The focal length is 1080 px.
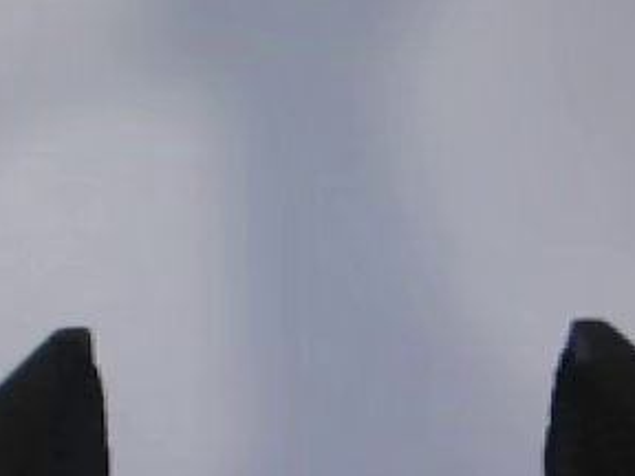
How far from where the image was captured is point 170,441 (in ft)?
1.022

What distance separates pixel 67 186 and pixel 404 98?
93 millimetres

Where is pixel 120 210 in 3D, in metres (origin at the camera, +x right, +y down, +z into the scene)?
(-0.052, -0.007, 0.288)

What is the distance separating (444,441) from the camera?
32.6 cm

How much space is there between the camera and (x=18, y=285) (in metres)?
0.290

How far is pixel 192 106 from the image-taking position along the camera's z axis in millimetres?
283

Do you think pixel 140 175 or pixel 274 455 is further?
pixel 274 455

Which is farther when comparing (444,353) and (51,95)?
(444,353)

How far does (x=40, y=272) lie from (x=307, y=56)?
9.1 centimetres

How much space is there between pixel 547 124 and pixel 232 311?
102mm

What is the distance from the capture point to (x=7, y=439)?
9.4 centimetres

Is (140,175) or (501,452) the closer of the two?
(140,175)

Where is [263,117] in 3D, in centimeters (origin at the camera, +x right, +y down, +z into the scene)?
(-1.4, -3.2, 28.6)

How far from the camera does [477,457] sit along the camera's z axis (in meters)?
0.329

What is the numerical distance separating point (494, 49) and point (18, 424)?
218 millimetres

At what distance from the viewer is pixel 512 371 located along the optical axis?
1.057 feet

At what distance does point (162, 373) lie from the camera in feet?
1.000

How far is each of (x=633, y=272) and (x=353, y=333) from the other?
84 mm

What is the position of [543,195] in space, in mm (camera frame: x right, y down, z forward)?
(64, -12, 306)

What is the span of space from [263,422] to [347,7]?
12.0 centimetres

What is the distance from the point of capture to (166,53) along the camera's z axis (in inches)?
10.91
